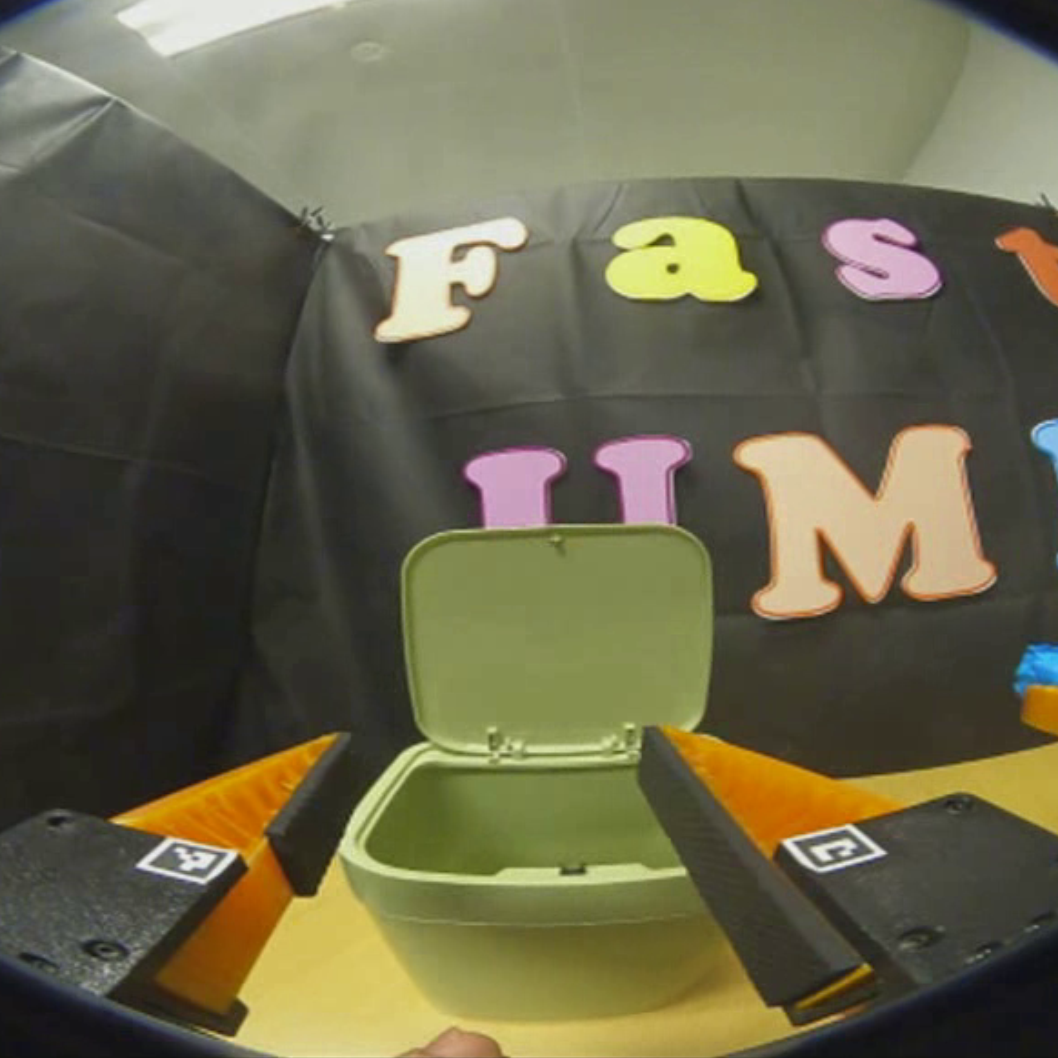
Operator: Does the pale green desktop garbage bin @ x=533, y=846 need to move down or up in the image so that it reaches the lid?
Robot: up
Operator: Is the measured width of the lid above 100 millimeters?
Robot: Yes.
